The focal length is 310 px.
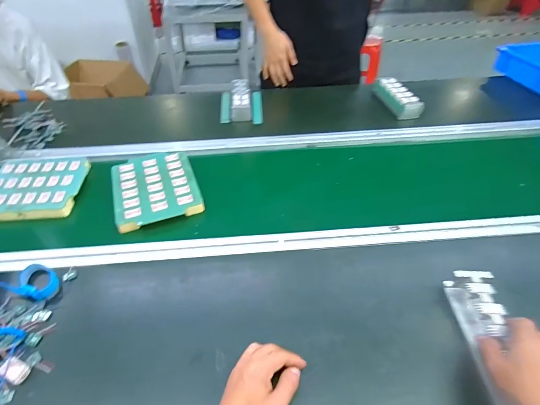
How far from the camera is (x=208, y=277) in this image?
0.538m

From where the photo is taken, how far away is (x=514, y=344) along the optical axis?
1.398ft

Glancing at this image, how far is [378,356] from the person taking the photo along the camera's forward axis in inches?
18.18

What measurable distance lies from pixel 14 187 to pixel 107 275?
366 mm

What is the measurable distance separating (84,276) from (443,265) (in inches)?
24.71

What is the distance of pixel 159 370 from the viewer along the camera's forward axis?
0.421 m

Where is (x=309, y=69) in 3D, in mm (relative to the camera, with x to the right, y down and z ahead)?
(132, -459, 1092)

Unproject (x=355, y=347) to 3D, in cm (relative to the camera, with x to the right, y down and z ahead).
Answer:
(12.2, 21.1, 46.6)

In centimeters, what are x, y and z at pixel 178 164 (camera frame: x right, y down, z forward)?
(-22.6, -9.2, 73.9)

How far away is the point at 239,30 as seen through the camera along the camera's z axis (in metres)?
2.317

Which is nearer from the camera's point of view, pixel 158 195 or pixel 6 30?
pixel 158 195

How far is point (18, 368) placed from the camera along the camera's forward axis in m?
0.410

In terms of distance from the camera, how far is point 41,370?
41.9 centimetres

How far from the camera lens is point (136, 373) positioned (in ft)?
1.373

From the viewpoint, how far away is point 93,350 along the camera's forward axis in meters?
0.437

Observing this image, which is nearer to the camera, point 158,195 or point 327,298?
point 327,298

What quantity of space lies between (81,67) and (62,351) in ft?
7.517

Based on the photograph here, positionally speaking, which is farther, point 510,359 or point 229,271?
point 229,271

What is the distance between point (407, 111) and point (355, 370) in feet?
2.457

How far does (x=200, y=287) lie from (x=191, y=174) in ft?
0.959

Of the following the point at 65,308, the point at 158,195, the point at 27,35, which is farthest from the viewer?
the point at 27,35

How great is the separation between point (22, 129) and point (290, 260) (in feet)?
2.861

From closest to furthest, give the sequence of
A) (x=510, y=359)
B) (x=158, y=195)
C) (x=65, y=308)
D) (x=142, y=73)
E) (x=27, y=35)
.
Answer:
1. (x=510, y=359)
2. (x=65, y=308)
3. (x=158, y=195)
4. (x=27, y=35)
5. (x=142, y=73)
